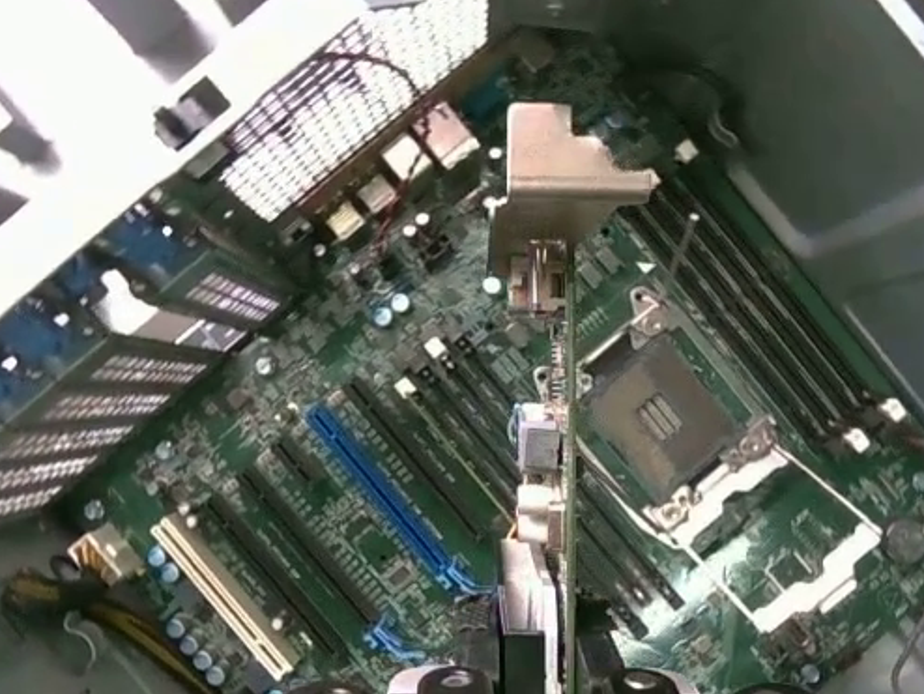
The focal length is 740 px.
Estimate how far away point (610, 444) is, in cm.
32.6
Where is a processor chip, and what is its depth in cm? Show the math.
Location: (668, 427)
Opposite edges: (619, 365), (702, 471)
Apparent span = sqrt((702 - 619)^2 + (471 - 365)^2) = 135 px
Real span ≈ 6.0 cm
Distance from the camera = focal length * real span / apparent span = 740 * 6.0 / 135 = 32.9 cm
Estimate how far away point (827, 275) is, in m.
0.317
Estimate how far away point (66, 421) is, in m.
0.251
